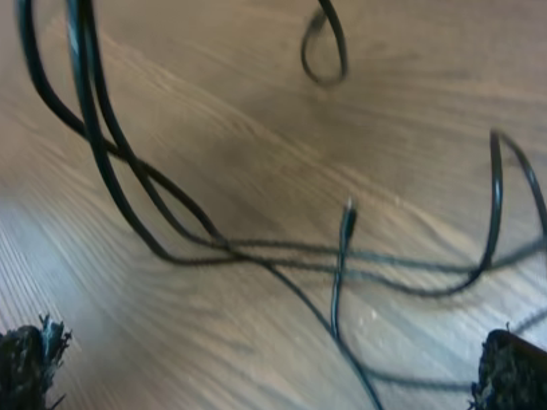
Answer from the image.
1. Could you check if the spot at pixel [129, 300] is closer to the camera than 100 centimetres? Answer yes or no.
Yes.
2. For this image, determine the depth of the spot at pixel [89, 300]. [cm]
Approx. 44.6 centimetres.
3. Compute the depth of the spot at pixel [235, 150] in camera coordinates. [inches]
Approx. 16.9 inches.
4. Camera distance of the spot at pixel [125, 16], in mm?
Approx. 608 millimetres.
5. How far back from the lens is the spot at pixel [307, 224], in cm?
Approx. 36.8 centimetres.
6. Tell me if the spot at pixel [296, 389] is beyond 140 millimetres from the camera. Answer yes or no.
Yes.
